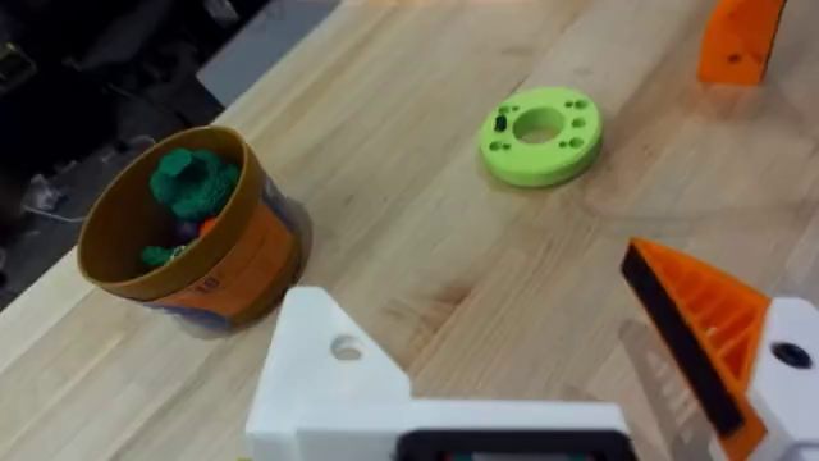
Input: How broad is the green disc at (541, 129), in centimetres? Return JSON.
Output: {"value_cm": 8.7}
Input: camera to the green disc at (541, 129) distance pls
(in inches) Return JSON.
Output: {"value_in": 14.6}
